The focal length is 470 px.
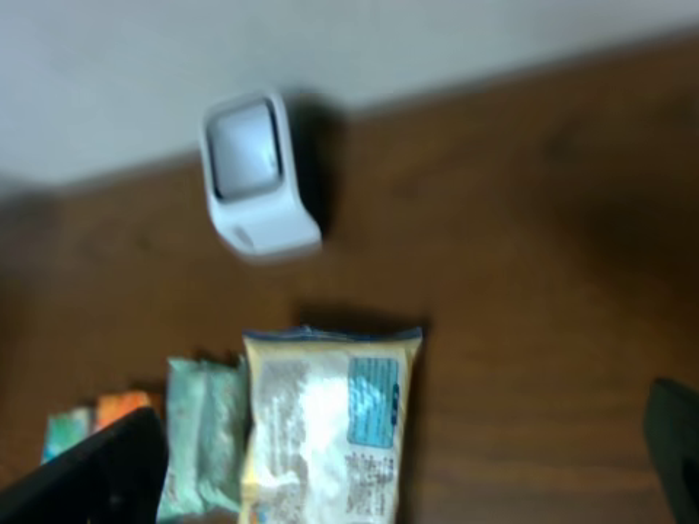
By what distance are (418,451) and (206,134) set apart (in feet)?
1.05

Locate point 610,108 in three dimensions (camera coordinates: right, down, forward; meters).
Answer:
(0.215, -0.126, 0.369)

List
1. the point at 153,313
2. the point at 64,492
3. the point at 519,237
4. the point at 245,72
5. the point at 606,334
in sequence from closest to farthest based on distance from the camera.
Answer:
the point at 64,492 < the point at 606,334 < the point at 519,237 < the point at 245,72 < the point at 153,313

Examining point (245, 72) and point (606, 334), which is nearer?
point (606, 334)

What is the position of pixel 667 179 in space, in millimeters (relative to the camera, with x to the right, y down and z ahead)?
(236, -61, 329)

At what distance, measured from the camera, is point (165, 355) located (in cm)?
46.9

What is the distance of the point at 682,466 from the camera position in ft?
0.25

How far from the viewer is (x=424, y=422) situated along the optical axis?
0.34m

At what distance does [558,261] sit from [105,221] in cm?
51.2

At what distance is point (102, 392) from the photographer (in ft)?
1.60

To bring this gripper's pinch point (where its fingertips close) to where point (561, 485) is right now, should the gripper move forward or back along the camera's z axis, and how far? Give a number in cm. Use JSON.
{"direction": "forward", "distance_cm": 19.6}

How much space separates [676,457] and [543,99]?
1.258 feet

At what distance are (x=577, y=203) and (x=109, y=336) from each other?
0.47 meters

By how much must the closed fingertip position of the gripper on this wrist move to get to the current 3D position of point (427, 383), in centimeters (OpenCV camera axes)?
(5.1, 5.7, 25.7)

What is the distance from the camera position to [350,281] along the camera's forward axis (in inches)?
16.26

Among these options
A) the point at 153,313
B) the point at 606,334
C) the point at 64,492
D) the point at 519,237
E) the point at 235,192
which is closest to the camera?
the point at 64,492

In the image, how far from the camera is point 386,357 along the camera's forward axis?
332 mm

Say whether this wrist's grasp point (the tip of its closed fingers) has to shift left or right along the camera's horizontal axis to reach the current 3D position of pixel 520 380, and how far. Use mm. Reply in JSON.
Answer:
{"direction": "right", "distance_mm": 113}

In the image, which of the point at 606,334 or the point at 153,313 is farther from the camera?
the point at 153,313

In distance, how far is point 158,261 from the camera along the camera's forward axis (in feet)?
1.72

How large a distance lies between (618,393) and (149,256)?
0.47m

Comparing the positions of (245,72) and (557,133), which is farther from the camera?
(245,72)

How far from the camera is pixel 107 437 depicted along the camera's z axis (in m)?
0.08

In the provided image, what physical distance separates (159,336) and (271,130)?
9.23 inches

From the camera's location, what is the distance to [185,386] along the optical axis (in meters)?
0.40

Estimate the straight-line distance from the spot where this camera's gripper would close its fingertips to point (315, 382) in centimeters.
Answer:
24.5

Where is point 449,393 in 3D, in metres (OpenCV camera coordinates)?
(0.074, 0.097, 0.342)
